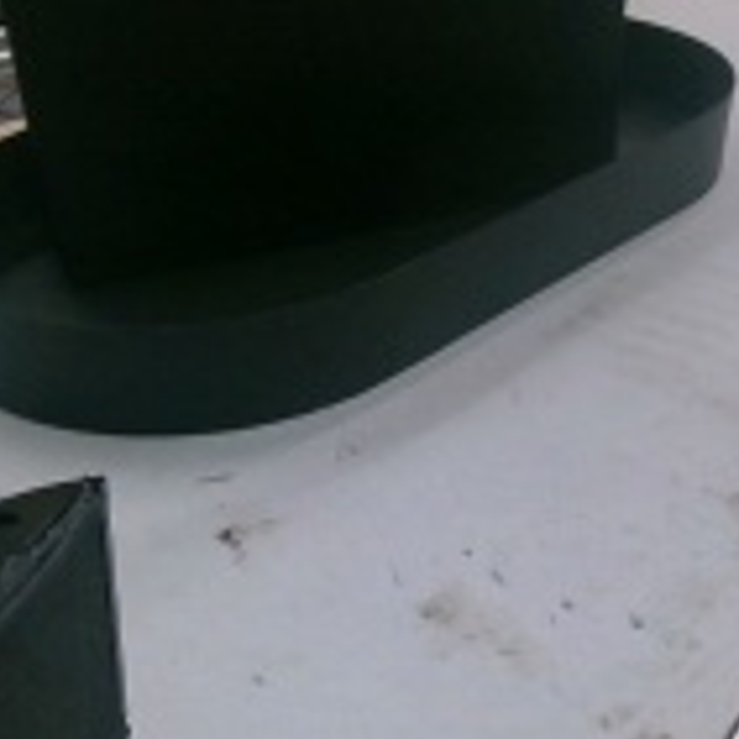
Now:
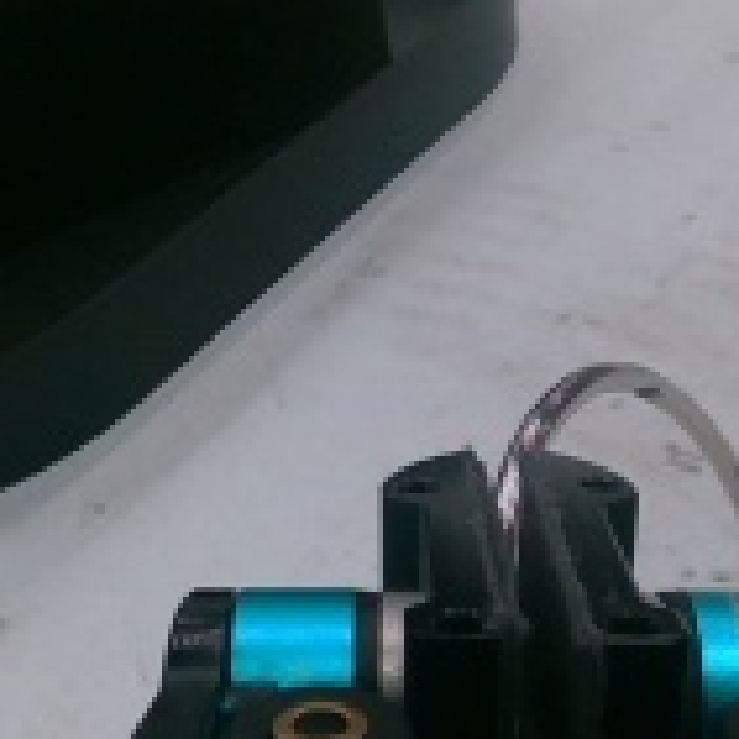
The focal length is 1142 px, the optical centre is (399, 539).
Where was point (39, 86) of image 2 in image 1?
[333, 116]
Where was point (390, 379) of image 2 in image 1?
[614, 395]
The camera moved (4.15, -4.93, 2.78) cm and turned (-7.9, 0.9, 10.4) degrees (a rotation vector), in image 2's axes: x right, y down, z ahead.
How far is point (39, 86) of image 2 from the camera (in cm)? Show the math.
Match in image 1: (333, 116)
Lens distortion: small
Corrected for the turn = (333, 116) rotated by (7.9, -0.9, -10.4) degrees = (215, -52)
Parallax in x = 215 - 39 = 176 px
Pixels from centre = 215 - 399 = -184 px
Depth = (focal length × move right - pixels from centre × move ahead) / parallax = (1142 × 4.15 - (-184) × 2.78) / 176 = (4739.3 - (-511.52)) / 176 = 5250.82 / 176 = 29.8 cm
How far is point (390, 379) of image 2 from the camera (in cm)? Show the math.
Match in image 1: (614, 395)
Lens distortion: small
Corrected for the turn = (614, 395) rotated by (7.9, -0.9, -10.4) degrees = (557, 196)
Parallax in y = 196 - 379 = -183 px
Pixels from centre = 196 - 539 = -343 px
Depth = (focal length × move down - pixels from centre × move ahead) / parallax = (1142 × (-4.93) - (-343) × 2.78) / (-183) = (-5630.06 - (-953.54)) / (-183) = -4676.52 / (-183) = 25.6 cm
